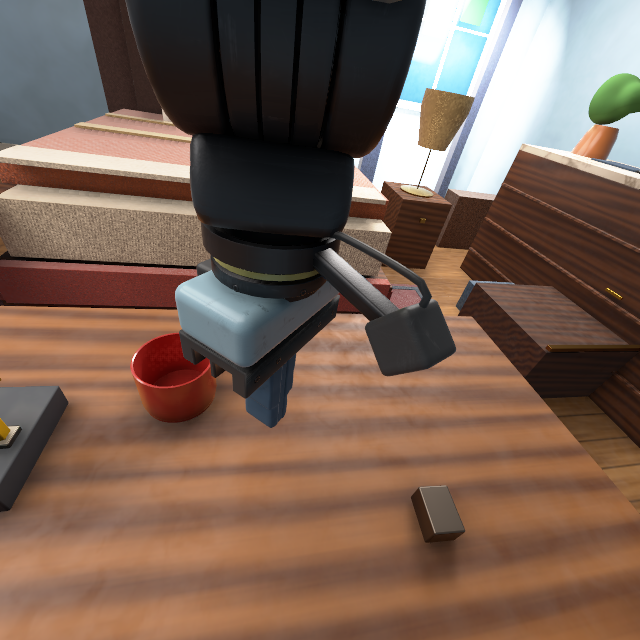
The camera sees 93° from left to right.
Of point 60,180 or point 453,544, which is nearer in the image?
point 453,544

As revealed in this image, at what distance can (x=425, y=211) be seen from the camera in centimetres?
225.3

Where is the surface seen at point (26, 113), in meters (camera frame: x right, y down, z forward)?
(-2.814, -1.980, 2.909)

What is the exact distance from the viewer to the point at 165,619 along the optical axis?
9.62 inches

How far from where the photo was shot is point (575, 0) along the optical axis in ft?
9.044

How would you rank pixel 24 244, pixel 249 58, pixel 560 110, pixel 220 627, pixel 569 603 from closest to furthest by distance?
pixel 249 58, pixel 220 627, pixel 569 603, pixel 24 244, pixel 560 110

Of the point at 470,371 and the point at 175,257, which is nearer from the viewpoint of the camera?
the point at 470,371

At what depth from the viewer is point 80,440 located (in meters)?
0.340

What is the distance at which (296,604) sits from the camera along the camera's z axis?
0.263 m

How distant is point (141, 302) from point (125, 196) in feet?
1.668

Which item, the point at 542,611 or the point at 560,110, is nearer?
the point at 542,611

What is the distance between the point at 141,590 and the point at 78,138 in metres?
2.223

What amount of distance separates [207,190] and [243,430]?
0.328m

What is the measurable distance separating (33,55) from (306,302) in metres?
4.242

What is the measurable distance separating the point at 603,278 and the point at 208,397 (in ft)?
6.833

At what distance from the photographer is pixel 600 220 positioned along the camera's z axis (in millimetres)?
1633

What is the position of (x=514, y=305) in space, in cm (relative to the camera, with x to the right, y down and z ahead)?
(104.1, -7.8, 162.4)

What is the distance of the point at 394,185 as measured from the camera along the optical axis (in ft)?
7.967

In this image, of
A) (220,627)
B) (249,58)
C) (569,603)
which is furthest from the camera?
(569,603)

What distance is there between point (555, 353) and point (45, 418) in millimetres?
1694

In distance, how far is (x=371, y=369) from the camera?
0.495 m

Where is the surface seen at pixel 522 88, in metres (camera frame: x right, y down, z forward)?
(2.194, -2.508, 3.287)

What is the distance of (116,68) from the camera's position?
2.450 metres
